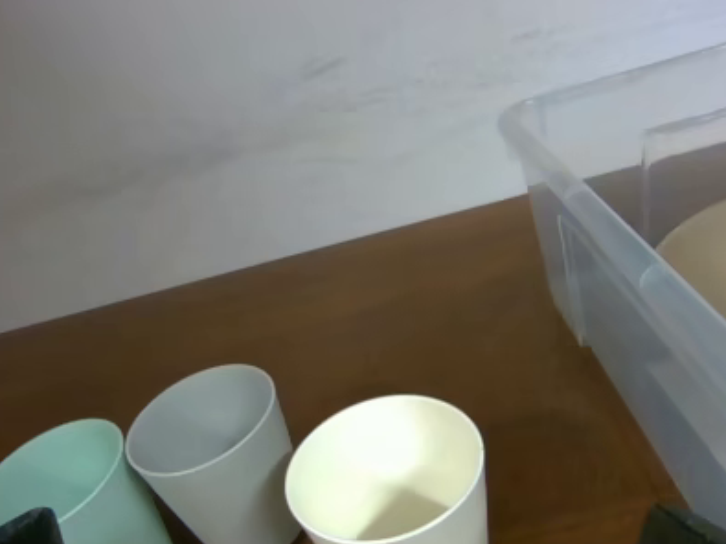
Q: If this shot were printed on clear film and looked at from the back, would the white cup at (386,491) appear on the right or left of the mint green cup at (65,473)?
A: Left
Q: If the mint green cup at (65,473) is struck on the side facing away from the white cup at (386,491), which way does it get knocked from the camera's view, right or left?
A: Right
